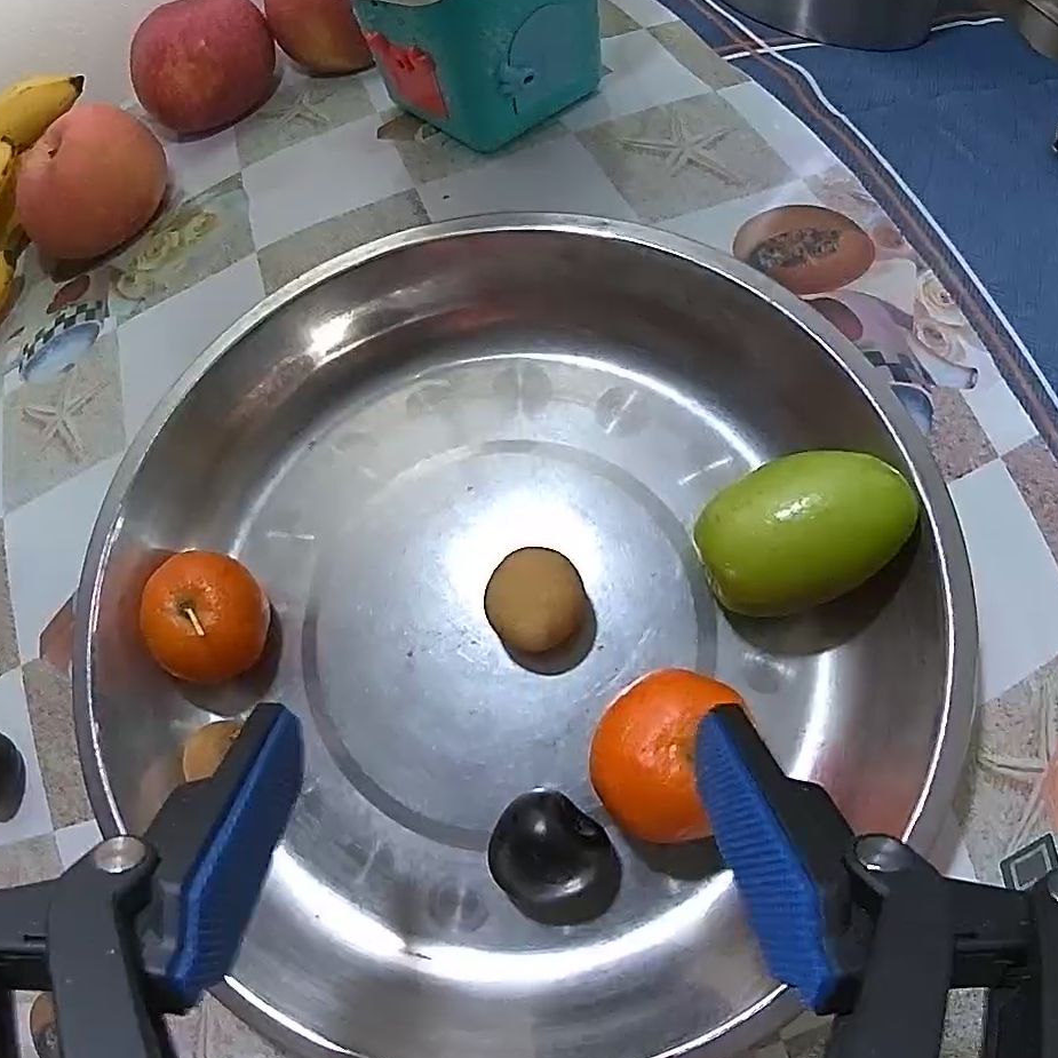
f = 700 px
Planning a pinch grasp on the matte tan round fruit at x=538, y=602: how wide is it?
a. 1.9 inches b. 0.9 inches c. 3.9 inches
b
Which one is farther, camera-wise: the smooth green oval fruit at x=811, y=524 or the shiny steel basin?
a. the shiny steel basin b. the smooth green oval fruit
a
